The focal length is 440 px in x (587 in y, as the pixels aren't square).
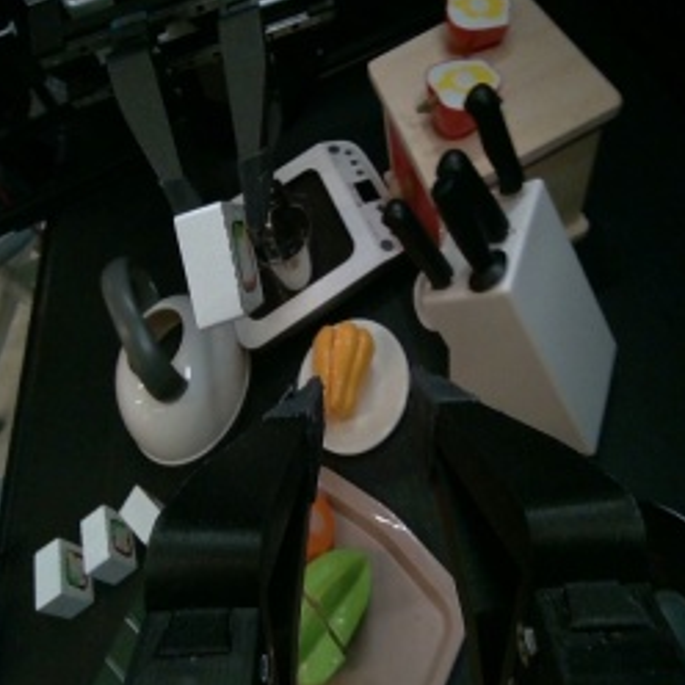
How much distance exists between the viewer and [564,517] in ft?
0.23

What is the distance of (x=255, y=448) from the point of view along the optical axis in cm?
9.7

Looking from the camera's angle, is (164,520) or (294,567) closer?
(164,520)

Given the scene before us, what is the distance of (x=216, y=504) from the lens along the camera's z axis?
0.08 meters

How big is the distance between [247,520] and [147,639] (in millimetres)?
20

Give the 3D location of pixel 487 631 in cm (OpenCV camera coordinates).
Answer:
(3.4, 5.0, 10.0)

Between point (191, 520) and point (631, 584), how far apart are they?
0.243 feet

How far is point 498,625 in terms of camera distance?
0.327ft

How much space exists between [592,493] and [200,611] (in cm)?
6.8

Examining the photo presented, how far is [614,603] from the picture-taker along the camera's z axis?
0.07 metres

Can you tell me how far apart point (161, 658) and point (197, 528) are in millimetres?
15

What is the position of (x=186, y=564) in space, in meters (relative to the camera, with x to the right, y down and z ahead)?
(-0.025, 0.027, 0.071)

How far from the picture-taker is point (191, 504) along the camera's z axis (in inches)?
3.09

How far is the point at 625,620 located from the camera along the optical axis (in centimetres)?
6.7

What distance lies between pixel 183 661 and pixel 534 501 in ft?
0.20

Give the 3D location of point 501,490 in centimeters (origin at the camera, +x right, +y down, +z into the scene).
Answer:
(3.0, 2.1, 8.1)

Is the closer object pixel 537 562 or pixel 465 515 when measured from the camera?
pixel 537 562

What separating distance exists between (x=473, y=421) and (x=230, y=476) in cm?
5.7

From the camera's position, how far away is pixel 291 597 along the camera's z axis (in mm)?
104

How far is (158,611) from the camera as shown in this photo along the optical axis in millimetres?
71

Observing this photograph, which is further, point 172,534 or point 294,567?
point 294,567
